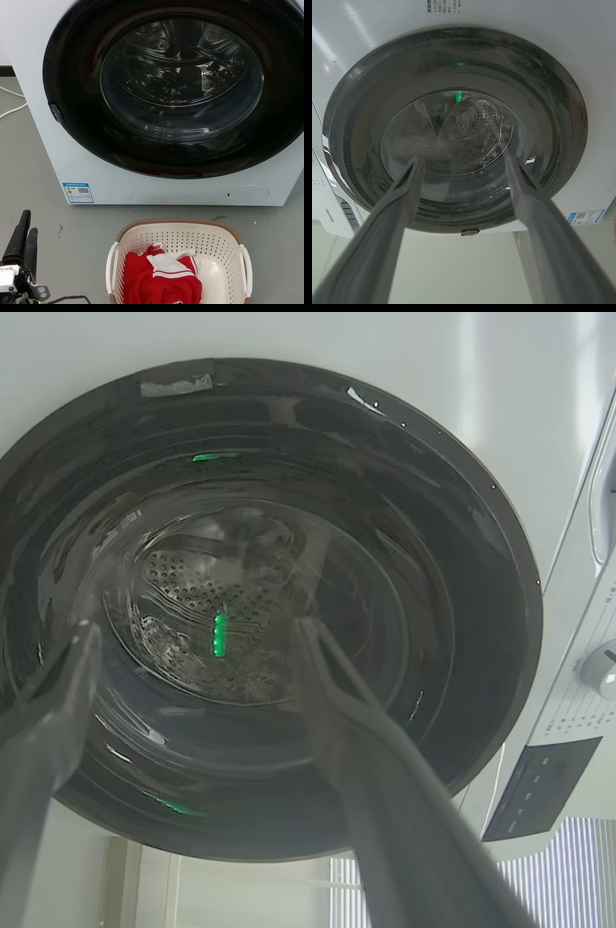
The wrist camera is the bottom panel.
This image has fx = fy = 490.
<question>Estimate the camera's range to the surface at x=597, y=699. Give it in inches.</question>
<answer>20.9 inches</answer>
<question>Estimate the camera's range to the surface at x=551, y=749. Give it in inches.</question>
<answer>21.9 inches</answer>
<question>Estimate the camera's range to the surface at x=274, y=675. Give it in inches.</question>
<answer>20.2 inches</answer>
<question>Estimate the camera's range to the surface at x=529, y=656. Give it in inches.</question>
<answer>16.8 inches</answer>
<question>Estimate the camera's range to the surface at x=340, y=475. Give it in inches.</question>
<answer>14.0 inches</answer>
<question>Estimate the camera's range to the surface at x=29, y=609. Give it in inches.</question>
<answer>15.4 inches</answer>
